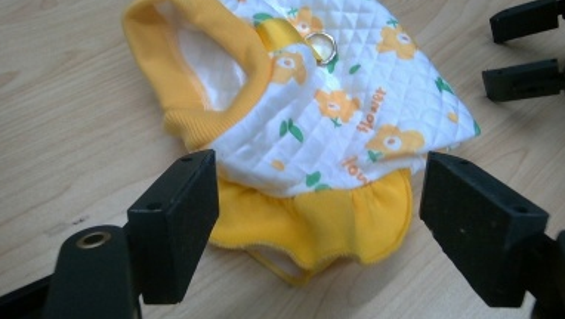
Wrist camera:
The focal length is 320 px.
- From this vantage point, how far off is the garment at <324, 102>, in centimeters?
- approx. 18.7 centimeters
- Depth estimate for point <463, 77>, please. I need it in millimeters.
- approx. 227 millimeters
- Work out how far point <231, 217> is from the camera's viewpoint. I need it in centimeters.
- approx. 14.9 centimeters
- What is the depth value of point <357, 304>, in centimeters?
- approx. 14.9 centimeters
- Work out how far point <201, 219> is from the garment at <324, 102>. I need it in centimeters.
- approx. 12.0 centimeters
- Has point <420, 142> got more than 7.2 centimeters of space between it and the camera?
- yes
